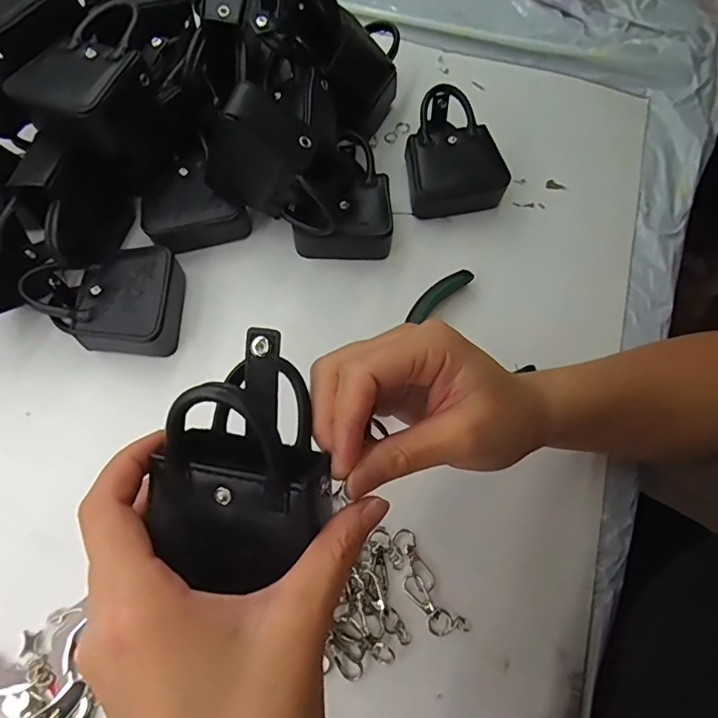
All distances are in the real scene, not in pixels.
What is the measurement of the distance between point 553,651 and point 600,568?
0.060m

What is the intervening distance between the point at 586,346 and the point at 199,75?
350 mm

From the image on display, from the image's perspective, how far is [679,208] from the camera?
0.424 meters

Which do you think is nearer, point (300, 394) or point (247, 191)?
point (300, 394)

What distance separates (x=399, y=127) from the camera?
44.5 centimetres

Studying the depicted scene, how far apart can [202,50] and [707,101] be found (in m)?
0.458

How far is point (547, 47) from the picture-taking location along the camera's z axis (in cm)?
48.3

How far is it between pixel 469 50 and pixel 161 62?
29.0 cm

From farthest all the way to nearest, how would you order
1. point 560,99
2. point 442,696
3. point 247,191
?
point 560,99 > point 247,191 > point 442,696

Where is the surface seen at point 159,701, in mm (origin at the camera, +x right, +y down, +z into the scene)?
(-58, 99, 143)

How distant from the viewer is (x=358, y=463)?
7.74 inches

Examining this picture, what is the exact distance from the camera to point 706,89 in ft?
1.538

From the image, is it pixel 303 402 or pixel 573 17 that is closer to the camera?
pixel 303 402

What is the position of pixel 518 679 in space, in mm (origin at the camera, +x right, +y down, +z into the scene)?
(97, 194, 298)

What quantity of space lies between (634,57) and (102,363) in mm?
557

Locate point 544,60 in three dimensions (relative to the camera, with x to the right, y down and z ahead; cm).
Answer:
(18.0, -29.0, 47.7)

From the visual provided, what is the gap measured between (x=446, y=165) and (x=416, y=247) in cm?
6.7

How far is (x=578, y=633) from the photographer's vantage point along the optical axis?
30.8cm

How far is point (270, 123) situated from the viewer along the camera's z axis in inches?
12.40

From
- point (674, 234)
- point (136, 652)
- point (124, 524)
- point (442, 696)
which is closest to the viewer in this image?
point (136, 652)

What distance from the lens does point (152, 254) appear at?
35.4 centimetres

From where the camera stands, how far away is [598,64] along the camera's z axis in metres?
0.477

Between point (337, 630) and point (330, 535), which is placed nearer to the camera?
point (330, 535)
